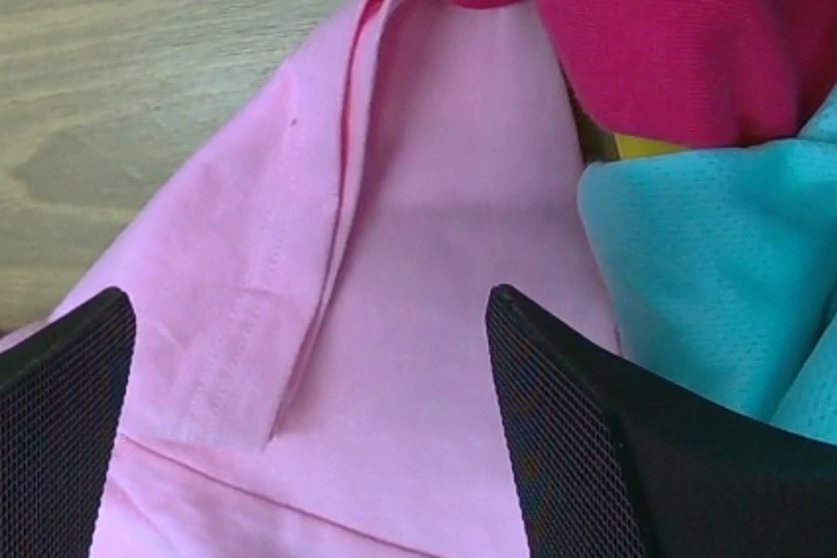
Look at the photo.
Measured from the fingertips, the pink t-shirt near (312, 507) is 103 millimetres away.
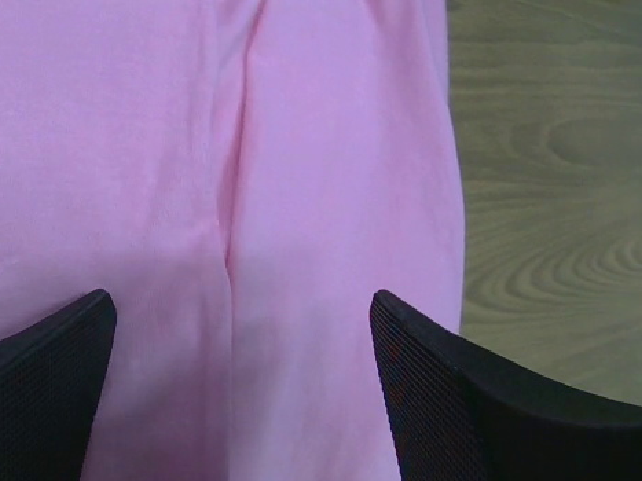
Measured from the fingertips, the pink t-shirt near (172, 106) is 63 millimetres away.
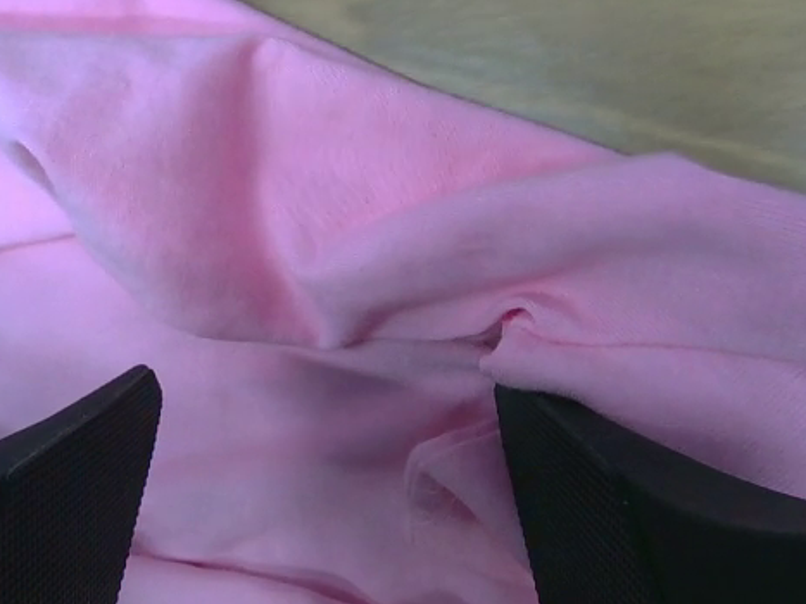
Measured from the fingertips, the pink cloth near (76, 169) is 76 millimetres away.
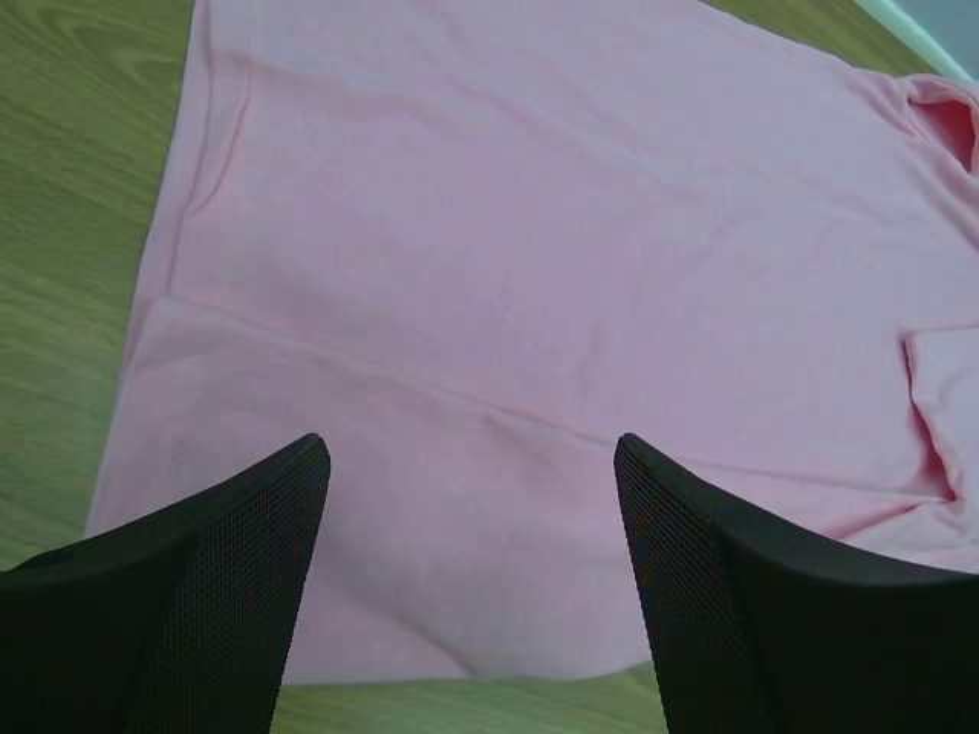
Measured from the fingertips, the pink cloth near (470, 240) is 133 millimetres away.
